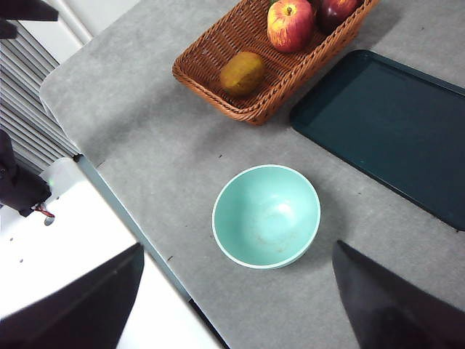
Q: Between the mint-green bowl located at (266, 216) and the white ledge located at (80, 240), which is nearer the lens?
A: the mint-green bowl
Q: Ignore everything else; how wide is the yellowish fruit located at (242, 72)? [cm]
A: around 7.0 centimeters
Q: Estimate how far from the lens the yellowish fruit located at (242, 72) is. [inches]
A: around 18.5 inches
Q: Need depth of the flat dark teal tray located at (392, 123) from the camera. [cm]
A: around 41.7 centimeters
